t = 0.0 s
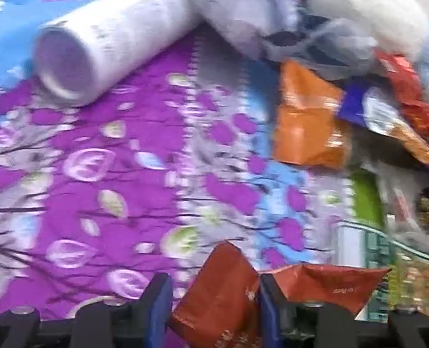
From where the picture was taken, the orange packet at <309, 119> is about thirty-two centimetres away.
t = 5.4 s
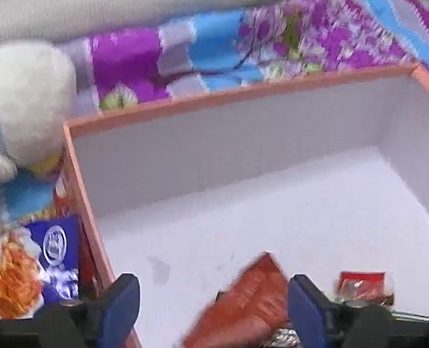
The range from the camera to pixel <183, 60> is forty-six centimetres.
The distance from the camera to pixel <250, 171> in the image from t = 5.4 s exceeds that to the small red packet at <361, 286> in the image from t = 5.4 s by six centimetres.
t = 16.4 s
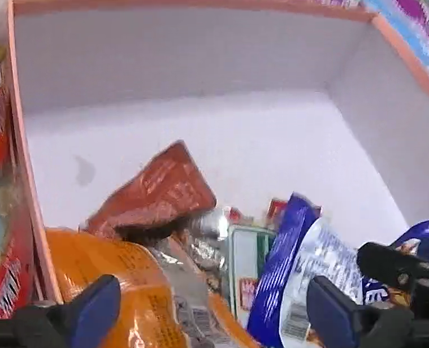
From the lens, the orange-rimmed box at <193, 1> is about twenty-nine centimetres away.
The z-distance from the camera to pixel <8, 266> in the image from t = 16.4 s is twenty-three centimetres.
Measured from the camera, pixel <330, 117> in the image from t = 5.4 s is thirty-seven centimetres away.
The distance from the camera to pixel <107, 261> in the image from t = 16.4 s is twenty-two centimetres.
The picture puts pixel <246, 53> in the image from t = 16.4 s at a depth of thirty-six centimetres.
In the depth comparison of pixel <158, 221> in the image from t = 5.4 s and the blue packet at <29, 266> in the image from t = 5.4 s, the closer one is the blue packet at <29, 266> in the image from t = 5.4 s.
